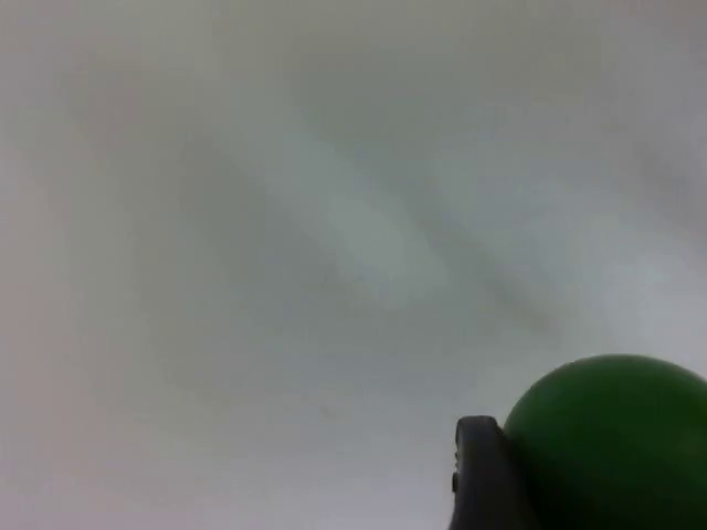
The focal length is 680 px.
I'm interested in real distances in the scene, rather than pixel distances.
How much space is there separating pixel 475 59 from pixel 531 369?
0.078 metres

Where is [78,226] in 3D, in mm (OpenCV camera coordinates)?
(-70, -13, 172)

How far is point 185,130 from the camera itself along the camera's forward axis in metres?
0.166

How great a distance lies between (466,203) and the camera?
0.547 feet

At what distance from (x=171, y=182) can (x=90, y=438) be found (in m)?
0.073

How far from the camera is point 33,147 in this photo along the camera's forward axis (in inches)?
6.61

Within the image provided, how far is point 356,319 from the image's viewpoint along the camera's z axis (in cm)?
17.4

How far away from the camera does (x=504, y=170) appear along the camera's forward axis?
0.165 meters

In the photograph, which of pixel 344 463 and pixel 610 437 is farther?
pixel 344 463

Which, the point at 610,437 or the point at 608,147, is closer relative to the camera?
the point at 610,437

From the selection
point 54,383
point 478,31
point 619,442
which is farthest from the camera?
point 54,383

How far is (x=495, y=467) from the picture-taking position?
0.296ft

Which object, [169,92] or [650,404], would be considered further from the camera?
[169,92]

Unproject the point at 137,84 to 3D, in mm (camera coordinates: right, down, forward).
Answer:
(-53, -46, 163)

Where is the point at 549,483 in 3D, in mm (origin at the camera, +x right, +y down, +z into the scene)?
(28, 30, 100)

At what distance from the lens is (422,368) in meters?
0.176

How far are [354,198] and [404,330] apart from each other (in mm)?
36

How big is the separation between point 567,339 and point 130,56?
0.127 meters

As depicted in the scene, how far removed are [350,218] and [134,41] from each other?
66mm

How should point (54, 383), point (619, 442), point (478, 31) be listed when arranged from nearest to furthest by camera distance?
1. point (619, 442)
2. point (478, 31)
3. point (54, 383)

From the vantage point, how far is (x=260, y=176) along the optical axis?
0.548ft

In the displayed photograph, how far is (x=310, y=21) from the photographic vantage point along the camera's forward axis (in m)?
0.159

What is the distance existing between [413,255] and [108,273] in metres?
0.078
